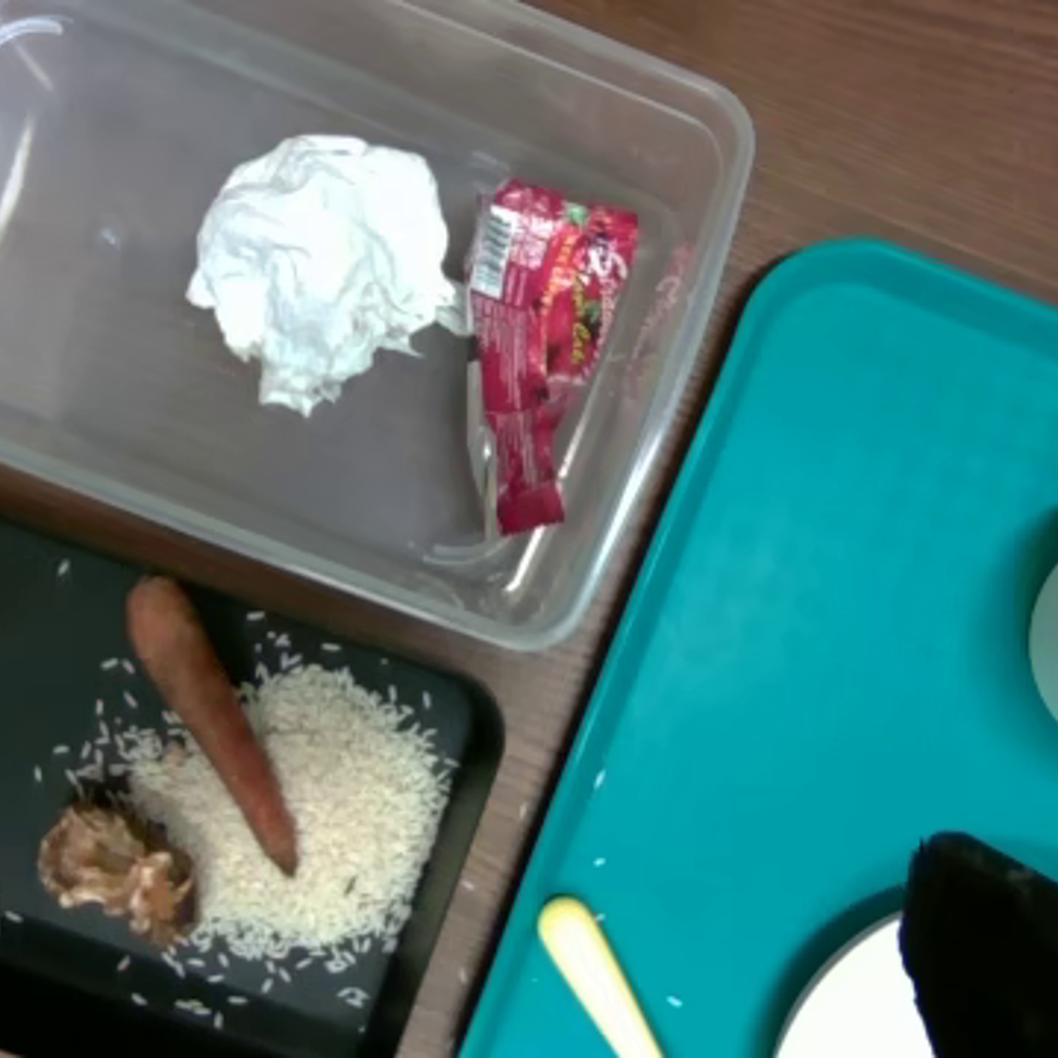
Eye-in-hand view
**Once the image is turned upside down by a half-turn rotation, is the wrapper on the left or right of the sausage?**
left

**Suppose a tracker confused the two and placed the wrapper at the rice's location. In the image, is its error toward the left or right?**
left

